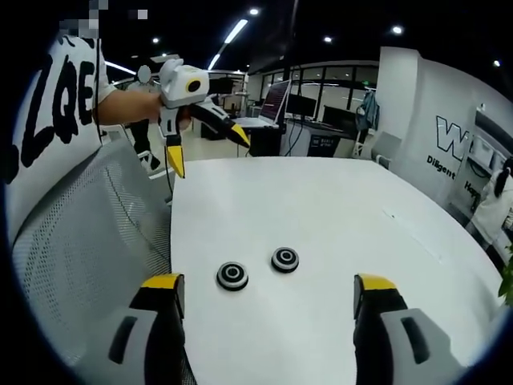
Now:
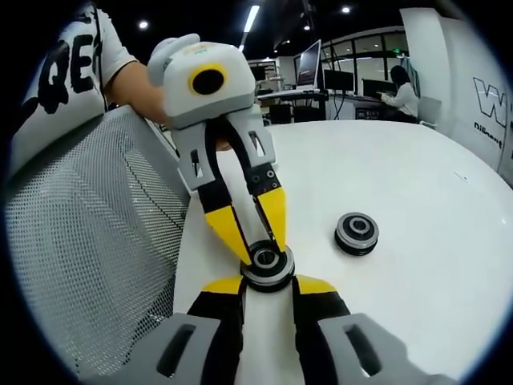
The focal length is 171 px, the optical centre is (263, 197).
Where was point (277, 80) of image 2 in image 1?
[242, 95]
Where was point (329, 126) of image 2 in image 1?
[281, 162]
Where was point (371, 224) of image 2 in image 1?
[294, 255]
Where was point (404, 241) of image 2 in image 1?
[318, 266]
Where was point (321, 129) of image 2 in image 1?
[274, 165]
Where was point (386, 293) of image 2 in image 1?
[302, 295]
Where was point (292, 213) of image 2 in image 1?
[245, 244]
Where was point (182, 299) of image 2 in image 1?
hidden
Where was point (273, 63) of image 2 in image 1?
[242, 77]
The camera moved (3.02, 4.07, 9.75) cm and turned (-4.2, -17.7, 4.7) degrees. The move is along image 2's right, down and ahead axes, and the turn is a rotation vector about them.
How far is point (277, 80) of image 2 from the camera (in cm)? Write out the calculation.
In image 1: (242, 95)
Lens distortion: too large to triangulate
Depth ≈ 313.8 cm
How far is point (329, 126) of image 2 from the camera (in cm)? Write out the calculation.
In image 1: (281, 162)
Lens distortion: too large to triangulate
Depth ≈ 50.4 cm
